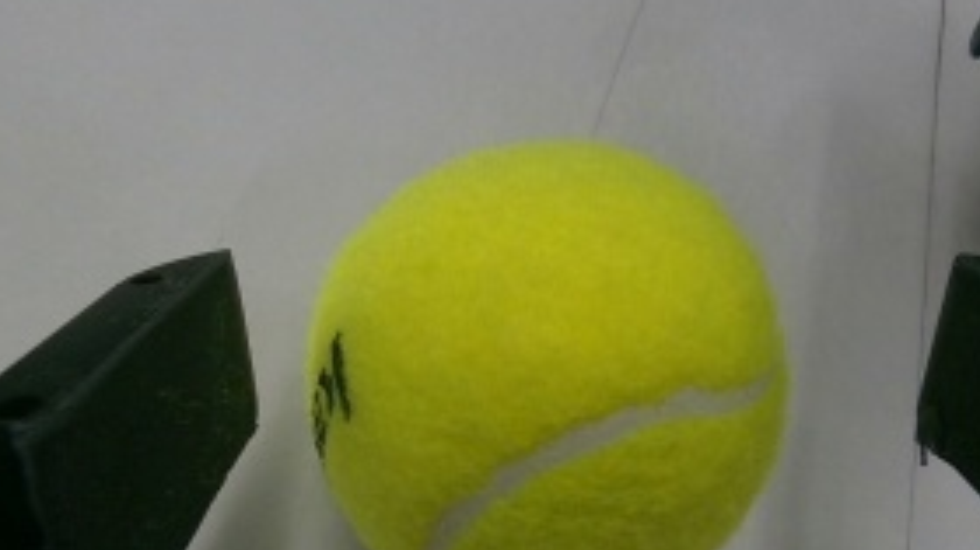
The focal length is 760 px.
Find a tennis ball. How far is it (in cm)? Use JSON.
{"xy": [551, 376], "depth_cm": 8.0}
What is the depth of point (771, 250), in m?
0.18
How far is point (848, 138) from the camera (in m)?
0.21
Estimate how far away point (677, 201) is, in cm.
9.3
